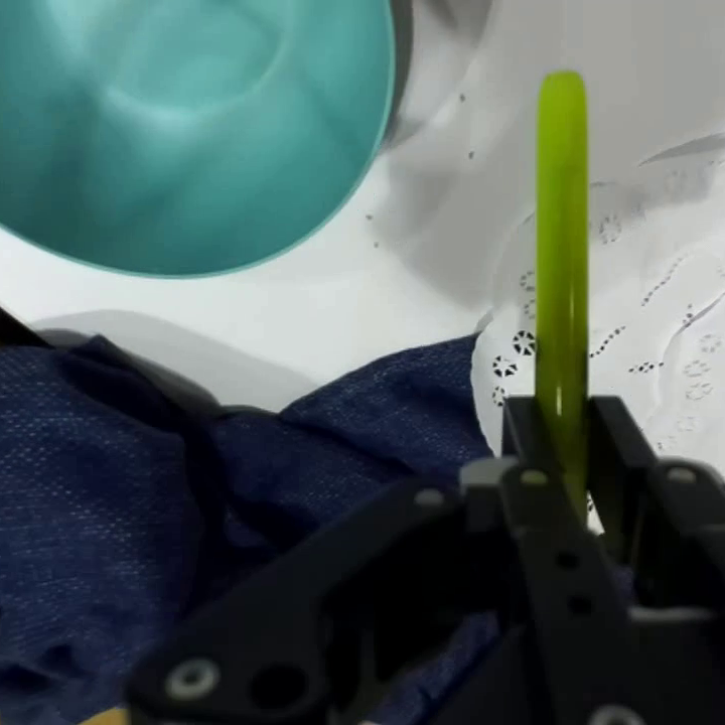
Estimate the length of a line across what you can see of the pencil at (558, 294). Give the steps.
Real size ≈ 1.1 cm
Edge pixels: (536, 294), (588, 294)
Size in the image = 588 - 536 = 52 px
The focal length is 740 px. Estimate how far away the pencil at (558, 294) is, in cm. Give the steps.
Depth = focal length × real size / size in the image = 740 × 1.1 / 52 = 15.7 cm
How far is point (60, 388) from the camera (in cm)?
34.0
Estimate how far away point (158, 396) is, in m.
0.397
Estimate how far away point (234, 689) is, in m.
0.082
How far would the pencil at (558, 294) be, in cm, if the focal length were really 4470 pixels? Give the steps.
Depth = focal length × real size / size in the image = 4470 × 1.1 / 52 = 94.6 cm
